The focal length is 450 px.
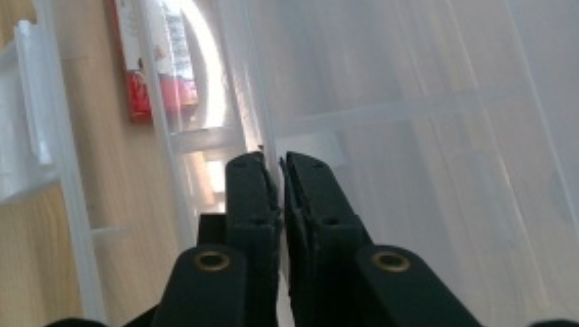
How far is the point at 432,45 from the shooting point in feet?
0.68

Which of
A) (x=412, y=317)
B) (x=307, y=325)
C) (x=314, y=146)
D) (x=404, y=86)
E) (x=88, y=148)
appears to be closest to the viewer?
(x=412, y=317)

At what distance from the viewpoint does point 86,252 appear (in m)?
0.16

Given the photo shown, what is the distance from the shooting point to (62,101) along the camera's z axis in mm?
167

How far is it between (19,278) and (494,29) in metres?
0.27

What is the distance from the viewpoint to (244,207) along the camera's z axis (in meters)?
0.08

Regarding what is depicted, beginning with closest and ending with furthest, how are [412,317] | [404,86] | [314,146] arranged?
[412,317] < [314,146] < [404,86]

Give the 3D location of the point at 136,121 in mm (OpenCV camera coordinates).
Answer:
(-97, -26, 270)

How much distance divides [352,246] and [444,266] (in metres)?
0.12

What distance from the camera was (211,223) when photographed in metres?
0.09

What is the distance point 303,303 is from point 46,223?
210 millimetres

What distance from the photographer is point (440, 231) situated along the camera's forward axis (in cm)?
19.1

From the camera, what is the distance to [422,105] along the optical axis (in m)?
0.20

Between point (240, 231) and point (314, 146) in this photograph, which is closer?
point (240, 231)

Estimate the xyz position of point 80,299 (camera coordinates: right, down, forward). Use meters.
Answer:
(-0.117, 0.077, 0.236)

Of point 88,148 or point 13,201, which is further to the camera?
point 88,148

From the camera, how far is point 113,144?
0.26 m

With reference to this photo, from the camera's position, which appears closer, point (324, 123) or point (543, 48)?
point (324, 123)

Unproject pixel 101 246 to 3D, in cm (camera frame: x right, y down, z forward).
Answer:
(-10.9, 4.8, 24.7)

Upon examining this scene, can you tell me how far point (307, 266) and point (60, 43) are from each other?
25.2 centimetres

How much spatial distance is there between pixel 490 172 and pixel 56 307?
22.9cm

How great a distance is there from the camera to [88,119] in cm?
25.9

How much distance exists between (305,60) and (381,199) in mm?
64
